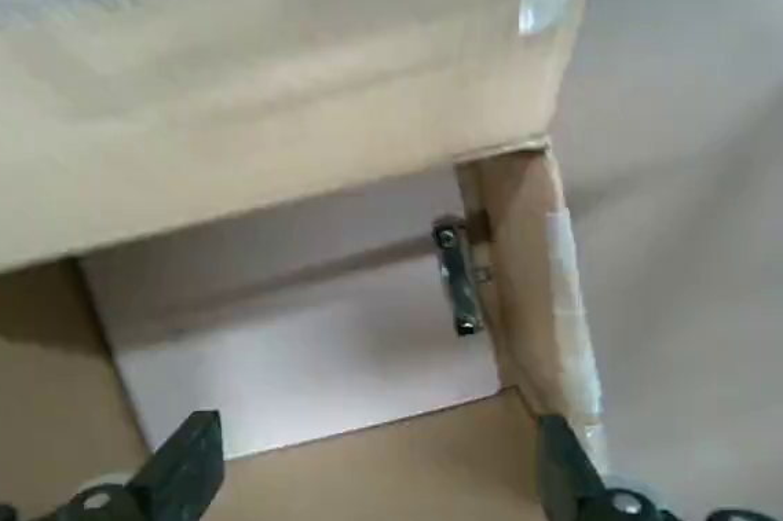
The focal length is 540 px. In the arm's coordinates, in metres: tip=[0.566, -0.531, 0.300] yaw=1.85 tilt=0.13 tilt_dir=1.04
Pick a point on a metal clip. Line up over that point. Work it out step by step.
Metal clip: pixel (458, 261)
Where the gripper would land: (375, 232)
Gap right in the picture ~ 0.058 m
Gap up in the picture ~ -0.006 m
Picture right, in the arm's axes = (cos(yaw), sin(yaw)) = (cos(1.85), sin(1.85)) = (-0.276, 0.961)
Picture up, in the arm's axes = (-sin(yaw), cos(yaw)) = (-0.961, -0.276)
Move = gap right * picture right + gap up * picture up = 0.058 * (-0.276, 0.961) + (-0.006) * (-0.961, -0.276) = (-0.010, 0.057) m
New position = tip + move = (0.566, -0.531) + (-0.010, 0.057) = (0.556, -0.474) m
Distance to move = sqrt((-0.010)**2 + 0.057**2) = 0.058 m
Lined up to begin with (within 0.02 m)? 0.058 >= 0.02, so no
